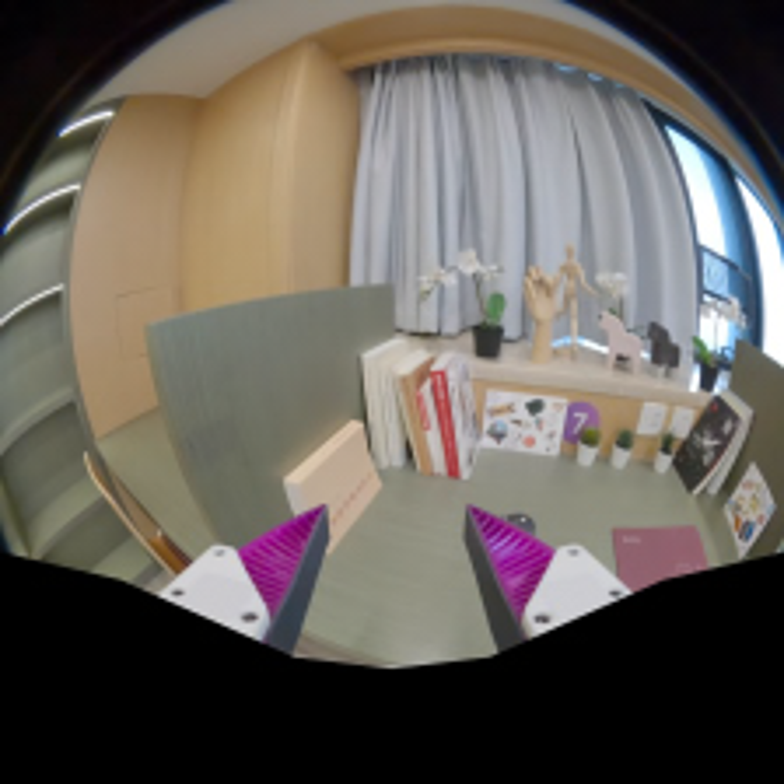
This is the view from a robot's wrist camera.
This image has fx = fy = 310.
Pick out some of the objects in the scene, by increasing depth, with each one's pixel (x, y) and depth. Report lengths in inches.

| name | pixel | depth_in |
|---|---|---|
| book | [341, 477] | 20.7 |
| book | [449, 376] | 23.0 |
| small potted plant | [624, 442] | 23.4 |
| book | [414, 372] | 24.5 |
| book | [428, 418] | 24.8 |
| small potted plant | [589, 439] | 24.8 |
| white horse figurine | [621, 344] | 25.2 |
| white orchid plant | [614, 285] | 25.7 |
| book | [383, 407] | 26.0 |
| wooden mannequin figure | [540, 292] | 26.3 |
| wooden mannequin figure | [575, 278] | 27.9 |
| sticker sheet | [512, 421] | 28.7 |
| white orchid plant | [491, 309] | 30.1 |

